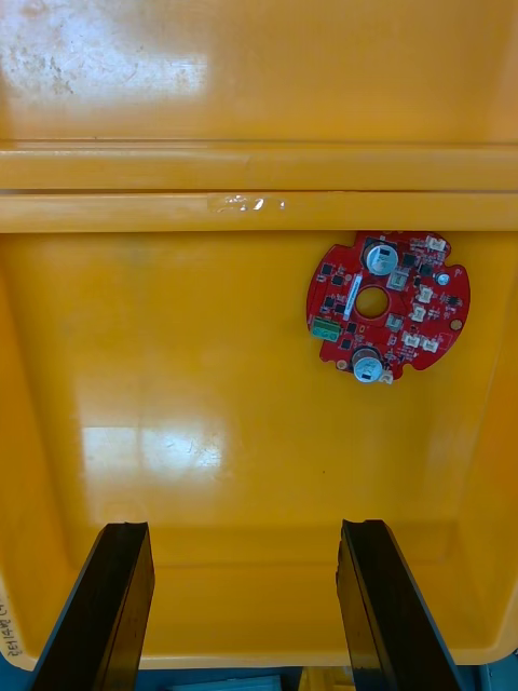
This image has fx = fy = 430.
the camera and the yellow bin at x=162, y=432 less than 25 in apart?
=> yes
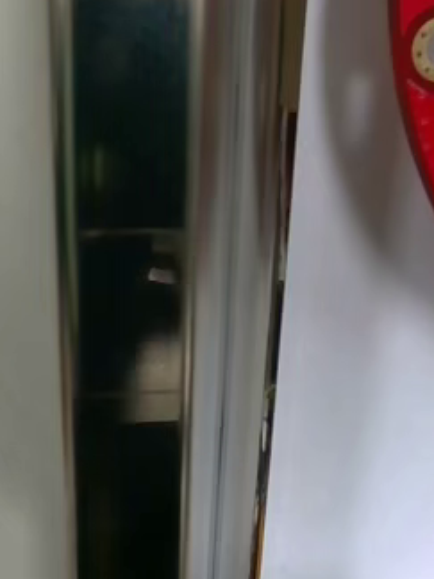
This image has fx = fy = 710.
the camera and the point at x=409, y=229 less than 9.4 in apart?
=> yes
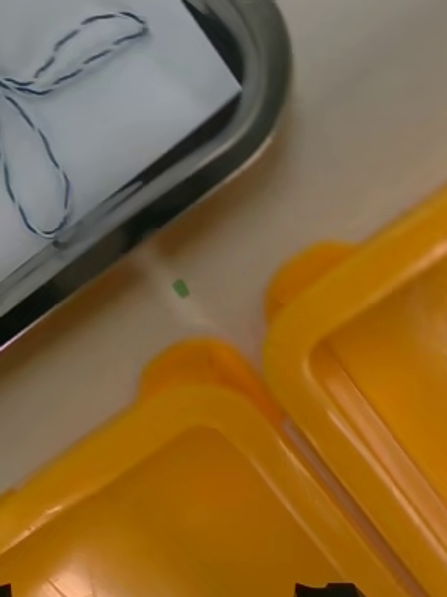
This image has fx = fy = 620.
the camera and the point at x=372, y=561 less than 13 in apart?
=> yes
